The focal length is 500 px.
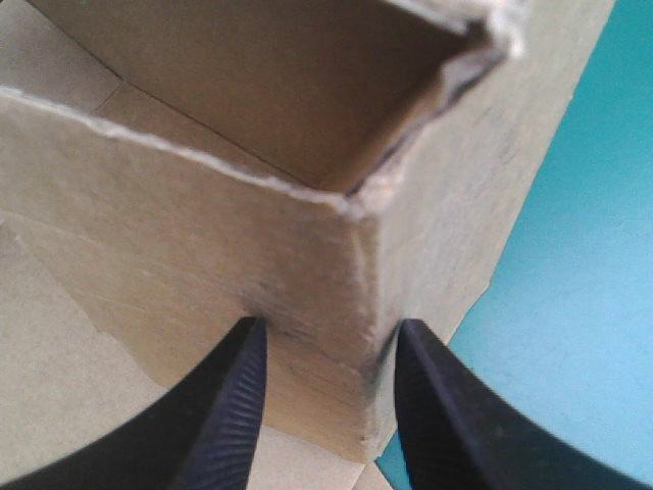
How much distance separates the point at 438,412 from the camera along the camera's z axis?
0.278 feet

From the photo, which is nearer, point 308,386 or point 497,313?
point 308,386

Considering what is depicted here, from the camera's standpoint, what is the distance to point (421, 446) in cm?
9.5

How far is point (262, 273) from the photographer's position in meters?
0.102

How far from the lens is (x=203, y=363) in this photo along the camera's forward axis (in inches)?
3.70

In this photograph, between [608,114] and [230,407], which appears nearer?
[230,407]

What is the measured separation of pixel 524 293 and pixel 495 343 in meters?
0.029

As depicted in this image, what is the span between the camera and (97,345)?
280 mm

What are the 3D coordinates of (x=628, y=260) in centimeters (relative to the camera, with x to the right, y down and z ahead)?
(14.6, 1.9, 24.6)

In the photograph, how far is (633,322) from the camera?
0.235 metres

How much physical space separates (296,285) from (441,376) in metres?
0.032

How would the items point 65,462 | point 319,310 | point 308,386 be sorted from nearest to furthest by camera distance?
1. point 65,462
2. point 319,310
3. point 308,386

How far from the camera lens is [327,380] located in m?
0.141

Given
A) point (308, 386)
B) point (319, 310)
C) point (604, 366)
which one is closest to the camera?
point (319, 310)

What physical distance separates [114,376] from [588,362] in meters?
0.236

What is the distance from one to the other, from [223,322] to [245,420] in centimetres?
4.3

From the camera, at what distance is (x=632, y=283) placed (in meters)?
0.241

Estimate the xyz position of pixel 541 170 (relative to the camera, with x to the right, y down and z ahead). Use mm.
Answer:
(116, -27, 273)

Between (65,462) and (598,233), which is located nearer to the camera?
(65,462)

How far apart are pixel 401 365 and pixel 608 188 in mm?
204

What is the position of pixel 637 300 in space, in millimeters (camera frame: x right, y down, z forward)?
(146, 37, 238)

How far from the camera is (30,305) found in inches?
11.77

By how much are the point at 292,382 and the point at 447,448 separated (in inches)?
3.44
